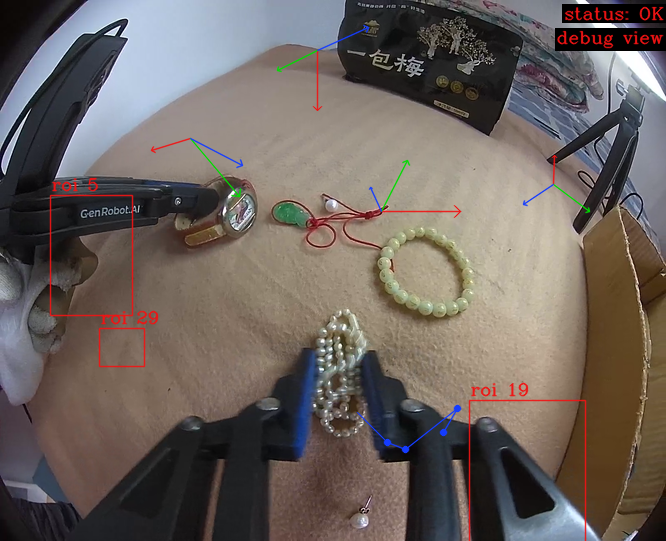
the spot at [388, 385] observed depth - 89 millimeters
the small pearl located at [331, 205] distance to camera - 160 millimeters
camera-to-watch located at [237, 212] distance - 144 millimeters
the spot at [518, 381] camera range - 114 millimeters
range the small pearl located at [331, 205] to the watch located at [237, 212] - 60 millimeters
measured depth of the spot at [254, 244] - 152 millimeters
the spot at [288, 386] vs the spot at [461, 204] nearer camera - the spot at [288, 386]
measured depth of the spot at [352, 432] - 107 millimeters
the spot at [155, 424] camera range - 105 millimeters
